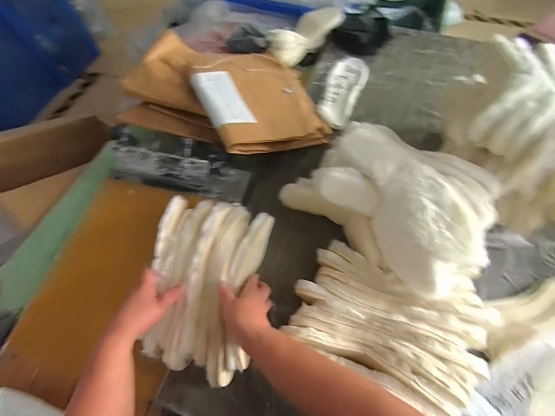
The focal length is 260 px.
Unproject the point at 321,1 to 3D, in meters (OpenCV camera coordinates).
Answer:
(0.153, -0.711, 0.888)

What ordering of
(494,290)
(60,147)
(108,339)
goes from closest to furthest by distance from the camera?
(108,339) < (494,290) < (60,147)

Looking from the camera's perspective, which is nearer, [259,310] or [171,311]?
[259,310]

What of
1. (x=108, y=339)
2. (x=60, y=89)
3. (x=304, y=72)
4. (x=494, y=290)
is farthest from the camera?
(x=60, y=89)

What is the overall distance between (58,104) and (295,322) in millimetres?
2465

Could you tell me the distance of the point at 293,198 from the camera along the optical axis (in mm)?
581

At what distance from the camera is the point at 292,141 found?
620mm

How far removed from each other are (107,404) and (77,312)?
1.147ft

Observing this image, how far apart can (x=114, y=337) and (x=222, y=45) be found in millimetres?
911

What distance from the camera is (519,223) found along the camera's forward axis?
0.524 m

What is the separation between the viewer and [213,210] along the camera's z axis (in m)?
0.510

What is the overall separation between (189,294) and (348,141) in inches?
15.35

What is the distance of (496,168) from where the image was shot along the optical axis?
0.443m

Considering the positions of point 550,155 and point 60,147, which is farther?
point 60,147

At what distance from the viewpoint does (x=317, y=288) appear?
46.9cm

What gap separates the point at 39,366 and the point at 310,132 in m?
0.756

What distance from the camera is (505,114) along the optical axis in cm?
38.7

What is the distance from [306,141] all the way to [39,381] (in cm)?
75.7

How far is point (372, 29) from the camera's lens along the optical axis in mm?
818

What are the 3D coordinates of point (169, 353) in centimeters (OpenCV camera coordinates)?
(-17.8, 24.1, 42.5)

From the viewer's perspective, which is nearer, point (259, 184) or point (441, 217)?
point (441, 217)

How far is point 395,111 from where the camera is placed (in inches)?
27.98

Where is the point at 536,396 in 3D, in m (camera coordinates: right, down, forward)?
(0.423, 0.308, 0.420)
